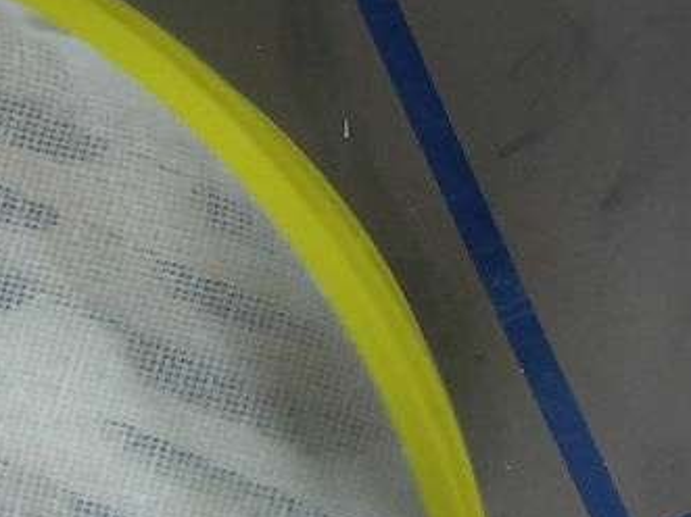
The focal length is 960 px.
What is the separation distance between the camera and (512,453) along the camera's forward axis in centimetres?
26.7

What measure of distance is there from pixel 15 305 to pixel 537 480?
6.27 inches

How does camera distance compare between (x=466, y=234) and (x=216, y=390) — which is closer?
(x=216, y=390)

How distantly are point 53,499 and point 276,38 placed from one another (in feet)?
0.456

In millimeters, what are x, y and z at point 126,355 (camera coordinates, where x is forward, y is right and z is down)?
(164, -36, 16)

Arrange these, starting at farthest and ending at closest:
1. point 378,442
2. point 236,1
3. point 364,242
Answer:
point 236,1 → point 378,442 → point 364,242

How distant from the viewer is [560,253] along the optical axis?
0.262 metres

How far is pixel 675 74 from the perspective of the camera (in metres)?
0.258

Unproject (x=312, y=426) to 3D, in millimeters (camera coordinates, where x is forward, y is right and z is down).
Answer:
(160, -5, 28)

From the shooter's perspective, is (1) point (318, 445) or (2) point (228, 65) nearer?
(1) point (318, 445)

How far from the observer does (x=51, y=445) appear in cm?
16.6

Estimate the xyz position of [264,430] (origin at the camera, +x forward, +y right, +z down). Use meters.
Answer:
(0.162, -0.014, 0.029)

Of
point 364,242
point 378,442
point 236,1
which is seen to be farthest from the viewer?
point 236,1

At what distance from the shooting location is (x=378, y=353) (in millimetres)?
126

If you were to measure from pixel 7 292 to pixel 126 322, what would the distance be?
20 mm

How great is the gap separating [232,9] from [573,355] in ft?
0.432

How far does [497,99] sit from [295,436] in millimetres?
132

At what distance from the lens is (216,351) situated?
16.2cm

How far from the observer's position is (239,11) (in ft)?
0.846

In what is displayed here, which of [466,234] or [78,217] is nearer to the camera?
[78,217]

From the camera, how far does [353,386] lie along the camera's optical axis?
0.157m

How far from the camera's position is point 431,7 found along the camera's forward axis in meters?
0.257

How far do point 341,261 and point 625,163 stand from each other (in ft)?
0.518
